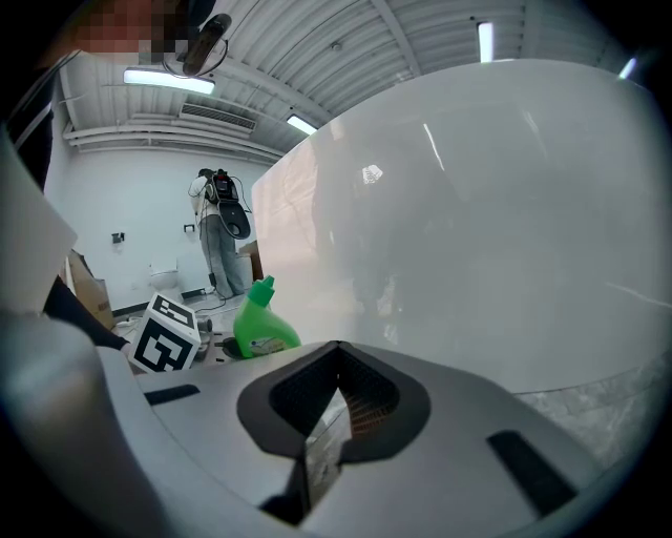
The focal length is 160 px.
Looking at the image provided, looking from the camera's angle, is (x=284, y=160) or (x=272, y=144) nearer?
(x=284, y=160)

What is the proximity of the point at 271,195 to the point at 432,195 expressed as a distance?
40.4 centimetres

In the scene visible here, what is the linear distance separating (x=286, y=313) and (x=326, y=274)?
230 millimetres

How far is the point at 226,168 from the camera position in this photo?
7.752 feet

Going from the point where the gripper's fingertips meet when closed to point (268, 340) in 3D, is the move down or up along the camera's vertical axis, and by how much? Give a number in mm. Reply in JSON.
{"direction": "down", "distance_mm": 56}

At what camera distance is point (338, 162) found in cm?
27.2

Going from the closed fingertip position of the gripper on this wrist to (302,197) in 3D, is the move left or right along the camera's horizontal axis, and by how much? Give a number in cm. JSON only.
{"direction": "left", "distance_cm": 7.2}

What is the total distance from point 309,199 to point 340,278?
18.8 centimetres

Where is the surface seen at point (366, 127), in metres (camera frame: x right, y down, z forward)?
(0.053, -0.246, 0.225)

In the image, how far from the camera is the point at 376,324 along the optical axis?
0.293 meters

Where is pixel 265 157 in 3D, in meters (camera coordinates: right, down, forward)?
(-1.550, -2.353, 2.832)

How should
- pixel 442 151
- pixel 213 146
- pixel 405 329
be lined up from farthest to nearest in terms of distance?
pixel 213 146, pixel 405 329, pixel 442 151

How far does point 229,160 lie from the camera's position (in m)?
2.394

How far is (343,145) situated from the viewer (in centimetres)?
25.8

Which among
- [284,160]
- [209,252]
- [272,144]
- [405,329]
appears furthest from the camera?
[272,144]

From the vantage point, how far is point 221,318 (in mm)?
845

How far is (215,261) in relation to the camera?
1348mm

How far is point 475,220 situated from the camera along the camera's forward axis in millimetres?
169

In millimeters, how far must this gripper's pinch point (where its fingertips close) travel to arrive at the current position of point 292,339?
146

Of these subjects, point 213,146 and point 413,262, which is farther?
point 213,146

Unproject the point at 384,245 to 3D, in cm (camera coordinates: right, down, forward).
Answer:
(7.9, -3.5, 25.5)

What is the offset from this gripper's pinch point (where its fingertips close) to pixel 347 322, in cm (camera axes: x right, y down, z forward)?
(2.8, 6.9, 23.0)

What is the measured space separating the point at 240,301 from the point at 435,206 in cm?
151.8

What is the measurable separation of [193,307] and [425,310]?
1866mm

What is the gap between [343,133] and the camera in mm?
253

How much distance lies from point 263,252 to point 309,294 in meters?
0.231

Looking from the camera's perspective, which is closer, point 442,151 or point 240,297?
point 442,151
